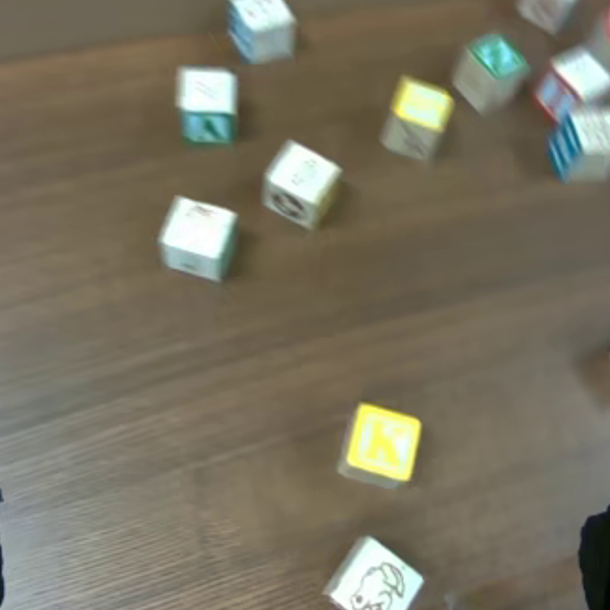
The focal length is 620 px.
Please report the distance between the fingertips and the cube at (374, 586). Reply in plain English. From the fingertips, the distance to the cube at (374, 586) comes to 7.2 in.
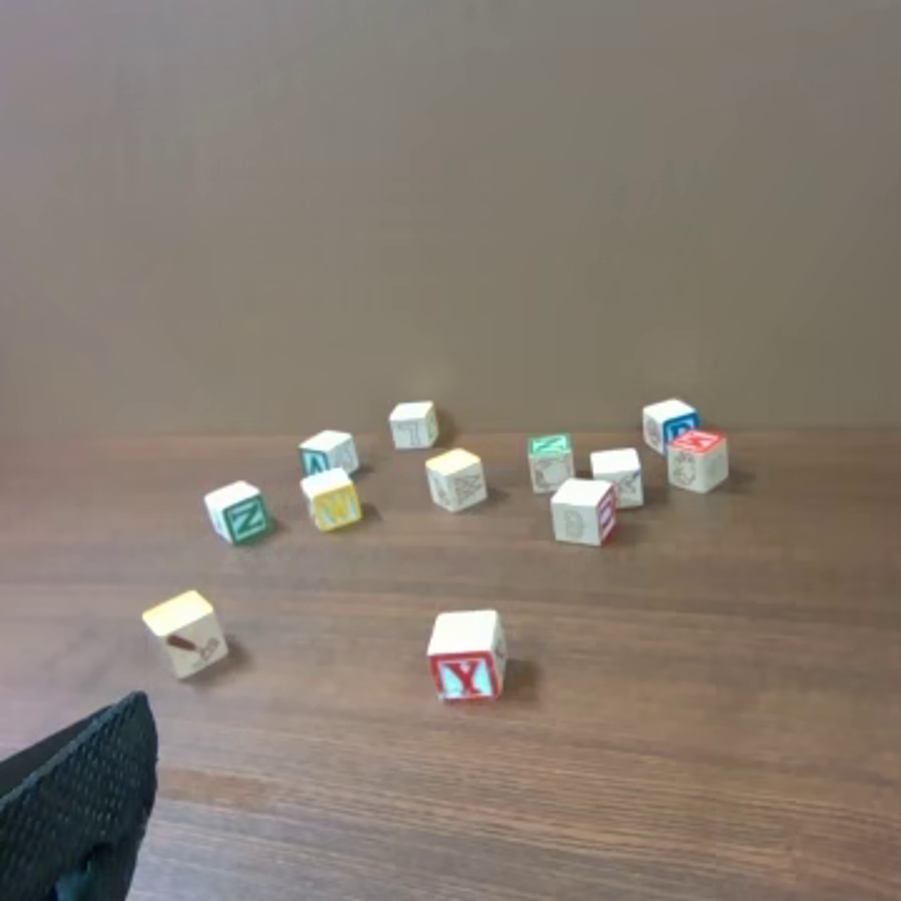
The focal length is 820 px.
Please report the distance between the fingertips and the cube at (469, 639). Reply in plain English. From the fingertips, the distance to the cube at (469, 639) comes to 11.5 in.
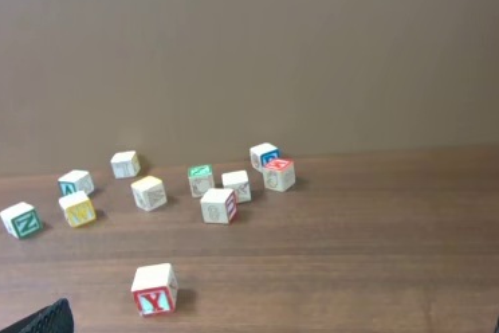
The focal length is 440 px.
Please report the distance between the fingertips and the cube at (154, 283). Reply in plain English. From the fingertips, the distance to the cube at (154, 283) comes to 11.8 in.
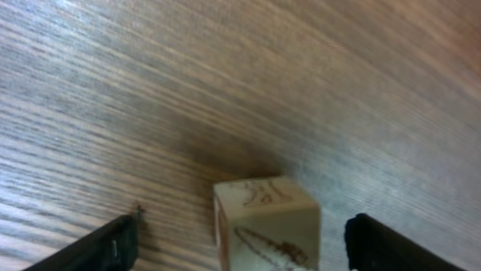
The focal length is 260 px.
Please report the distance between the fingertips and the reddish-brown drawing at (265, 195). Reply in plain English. From the fingertips, the distance to the reddish-brown drawing at (265, 195) comes to 0.7 in.
